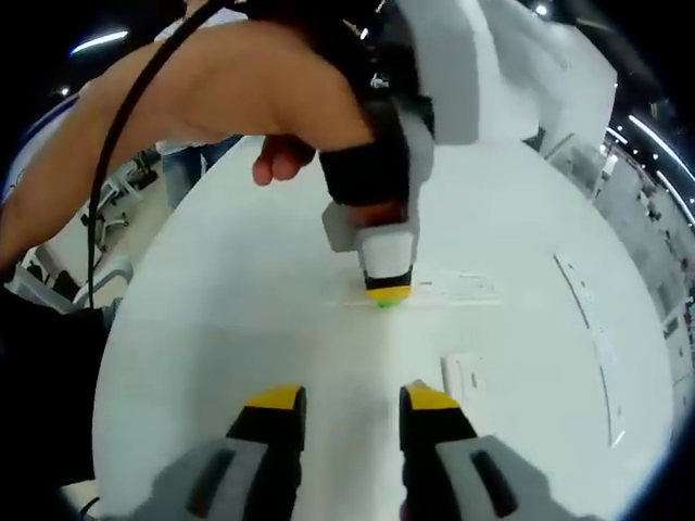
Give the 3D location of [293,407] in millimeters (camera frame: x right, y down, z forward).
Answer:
(-24, 56, 85)

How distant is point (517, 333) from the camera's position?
0.167 metres

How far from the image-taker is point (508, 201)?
0.319 m

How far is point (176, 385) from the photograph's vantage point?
0.128 meters

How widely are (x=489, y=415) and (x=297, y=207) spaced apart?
287 mm

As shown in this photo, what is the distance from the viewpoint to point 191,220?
251 millimetres

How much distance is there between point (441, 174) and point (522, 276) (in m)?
0.228

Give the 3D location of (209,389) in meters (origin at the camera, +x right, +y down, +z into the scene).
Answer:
(-0.104, 0.083, 0.132)

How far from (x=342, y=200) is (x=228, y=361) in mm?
144

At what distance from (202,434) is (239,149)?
0.522 meters

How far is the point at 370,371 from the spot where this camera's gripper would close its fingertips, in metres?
0.026

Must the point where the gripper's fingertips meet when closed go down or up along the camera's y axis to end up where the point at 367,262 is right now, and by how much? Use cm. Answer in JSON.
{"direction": "up", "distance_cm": 6.2}

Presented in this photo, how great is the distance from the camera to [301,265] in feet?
0.683

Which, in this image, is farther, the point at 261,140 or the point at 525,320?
the point at 261,140

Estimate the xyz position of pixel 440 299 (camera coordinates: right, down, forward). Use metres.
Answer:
(0.080, 0.019, 0.190)

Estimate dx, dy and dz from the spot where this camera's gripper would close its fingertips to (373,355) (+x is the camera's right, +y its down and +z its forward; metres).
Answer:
(0.006, 0.001, 0.031)

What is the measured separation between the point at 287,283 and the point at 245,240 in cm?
8.0

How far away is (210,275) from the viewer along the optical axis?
19.7 centimetres

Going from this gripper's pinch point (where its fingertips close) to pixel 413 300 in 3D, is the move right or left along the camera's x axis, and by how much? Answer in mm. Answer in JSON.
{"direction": "right", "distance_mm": 42}

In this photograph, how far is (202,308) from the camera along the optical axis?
0.173 meters

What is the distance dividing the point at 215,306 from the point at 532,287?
0.329 meters

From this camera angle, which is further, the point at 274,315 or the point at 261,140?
the point at 261,140

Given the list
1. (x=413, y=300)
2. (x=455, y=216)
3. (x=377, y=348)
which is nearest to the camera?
(x=377, y=348)

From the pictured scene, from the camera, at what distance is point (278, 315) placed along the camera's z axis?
0.175 m

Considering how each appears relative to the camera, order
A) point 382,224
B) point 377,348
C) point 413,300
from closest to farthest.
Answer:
point 382,224
point 377,348
point 413,300

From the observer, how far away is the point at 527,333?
16.7cm
